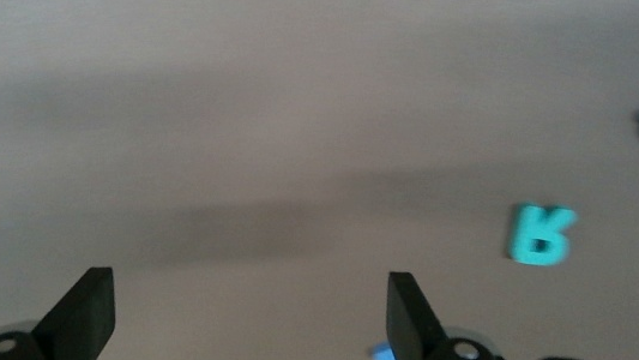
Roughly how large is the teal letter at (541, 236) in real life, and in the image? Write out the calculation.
Real size ≈ 3.3 cm
Edge pixels: (536, 266), (546, 207)
Size in the image = sqrt((546 - 536)^2 + (266 - 207)^2) = 60 px
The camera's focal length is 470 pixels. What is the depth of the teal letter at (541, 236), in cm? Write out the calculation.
Depth = focal length * real size / size in the image = 470 * 3.3 / 60 = 25.9 cm
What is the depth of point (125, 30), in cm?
24.6
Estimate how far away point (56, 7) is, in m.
0.246
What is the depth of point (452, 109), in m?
0.245
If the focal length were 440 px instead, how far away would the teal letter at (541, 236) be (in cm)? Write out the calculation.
Depth = focal length * real size / size in the image = 440 * 3.3 / 60 = 24.2 cm
